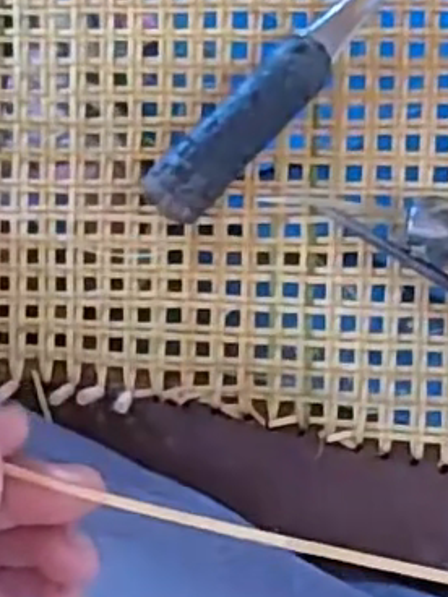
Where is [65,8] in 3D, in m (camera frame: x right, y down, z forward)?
(-0.067, -0.123, 0.405)

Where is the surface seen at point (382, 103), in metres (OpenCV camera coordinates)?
(0.066, -0.081, 0.397)

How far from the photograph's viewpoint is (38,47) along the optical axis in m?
0.41

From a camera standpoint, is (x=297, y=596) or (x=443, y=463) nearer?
(x=297, y=596)

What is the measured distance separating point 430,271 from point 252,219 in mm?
77

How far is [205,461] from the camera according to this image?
1.365 feet

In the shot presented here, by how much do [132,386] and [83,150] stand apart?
104mm

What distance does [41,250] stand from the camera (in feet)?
1.36

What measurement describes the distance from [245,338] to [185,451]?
5.6cm

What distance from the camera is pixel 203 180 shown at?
39.3 cm

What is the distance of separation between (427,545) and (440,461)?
0.123ft

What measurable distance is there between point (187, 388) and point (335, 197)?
10.4 cm

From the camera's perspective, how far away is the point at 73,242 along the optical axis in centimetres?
41.4

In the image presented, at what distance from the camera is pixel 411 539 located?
0.42 meters

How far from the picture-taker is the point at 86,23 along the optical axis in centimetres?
40.4

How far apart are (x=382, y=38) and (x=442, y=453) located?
0.580 feet

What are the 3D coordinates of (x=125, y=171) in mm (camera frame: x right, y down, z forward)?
(-42, -55, 409)

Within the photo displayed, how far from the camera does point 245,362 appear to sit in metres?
0.41

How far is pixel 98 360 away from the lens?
418 millimetres

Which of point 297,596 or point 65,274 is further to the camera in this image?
point 65,274

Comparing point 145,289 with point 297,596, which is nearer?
point 297,596
